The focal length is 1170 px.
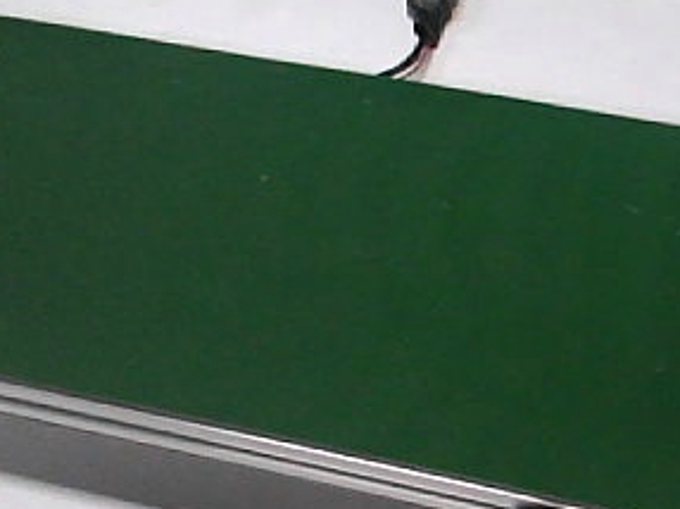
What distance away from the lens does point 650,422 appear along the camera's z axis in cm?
32.6

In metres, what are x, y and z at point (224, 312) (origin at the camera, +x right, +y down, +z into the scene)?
(-0.035, 0.018, 0.372)

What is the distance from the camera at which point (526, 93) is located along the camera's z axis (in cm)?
50.8

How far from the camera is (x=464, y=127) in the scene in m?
0.40

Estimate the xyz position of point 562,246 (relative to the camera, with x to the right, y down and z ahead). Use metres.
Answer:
(0.071, -0.003, 0.368)

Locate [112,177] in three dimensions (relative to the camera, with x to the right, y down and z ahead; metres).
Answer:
(-0.076, -0.026, 0.414)

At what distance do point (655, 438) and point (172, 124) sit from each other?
204mm

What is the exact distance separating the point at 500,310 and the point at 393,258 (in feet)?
0.13

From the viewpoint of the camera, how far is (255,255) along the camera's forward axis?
38.4 cm

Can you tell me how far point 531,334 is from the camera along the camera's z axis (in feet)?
1.15

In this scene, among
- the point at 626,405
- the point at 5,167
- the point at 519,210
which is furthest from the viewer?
the point at 5,167

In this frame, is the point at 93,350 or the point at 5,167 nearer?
the point at 93,350

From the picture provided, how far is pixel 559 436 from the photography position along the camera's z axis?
0.33 metres

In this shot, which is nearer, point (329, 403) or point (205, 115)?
point (329, 403)

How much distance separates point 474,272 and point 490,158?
1.88 inches

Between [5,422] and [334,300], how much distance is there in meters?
0.11

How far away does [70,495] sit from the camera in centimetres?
42.1

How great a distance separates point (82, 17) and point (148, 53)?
5.60 inches

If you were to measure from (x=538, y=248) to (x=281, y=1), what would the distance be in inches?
9.67

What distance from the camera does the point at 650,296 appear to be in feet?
1.15

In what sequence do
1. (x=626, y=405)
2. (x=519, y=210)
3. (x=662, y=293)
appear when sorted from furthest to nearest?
1. (x=519, y=210)
2. (x=662, y=293)
3. (x=626, y=405)

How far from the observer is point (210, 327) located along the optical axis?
37.0 cm
